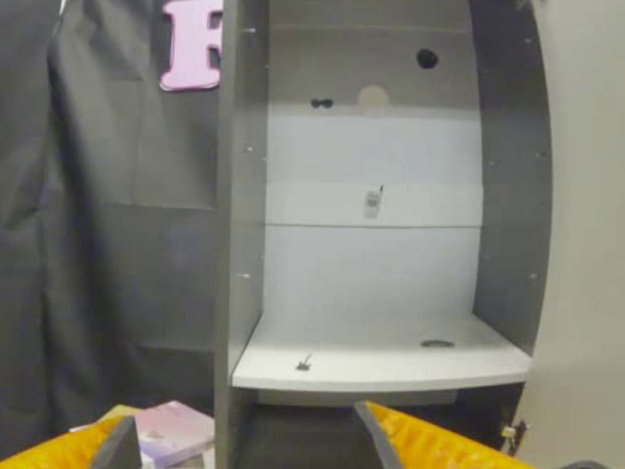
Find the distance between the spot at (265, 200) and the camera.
About 0.727 m

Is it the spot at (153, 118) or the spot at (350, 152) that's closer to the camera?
The spot at (350, 152)

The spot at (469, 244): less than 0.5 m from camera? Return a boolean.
False

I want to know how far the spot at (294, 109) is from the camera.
About 0.730 m

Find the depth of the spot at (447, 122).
About 0.735 m

